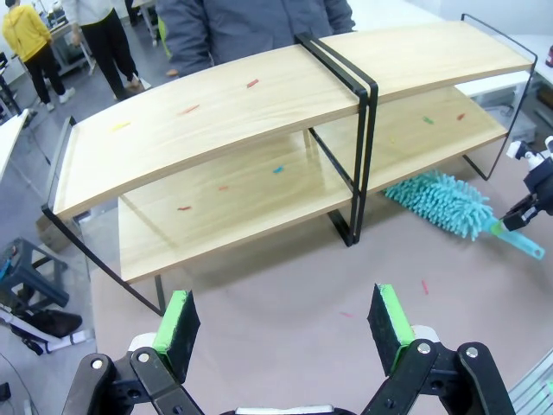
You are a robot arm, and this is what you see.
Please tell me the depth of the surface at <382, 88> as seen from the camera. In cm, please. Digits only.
36
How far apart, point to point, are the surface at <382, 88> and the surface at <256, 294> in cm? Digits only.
42
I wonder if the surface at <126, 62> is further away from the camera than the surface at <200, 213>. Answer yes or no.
Yes
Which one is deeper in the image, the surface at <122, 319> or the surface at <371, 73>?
surface at <122, 319>
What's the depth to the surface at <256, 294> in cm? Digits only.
59
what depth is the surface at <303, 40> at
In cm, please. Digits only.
45
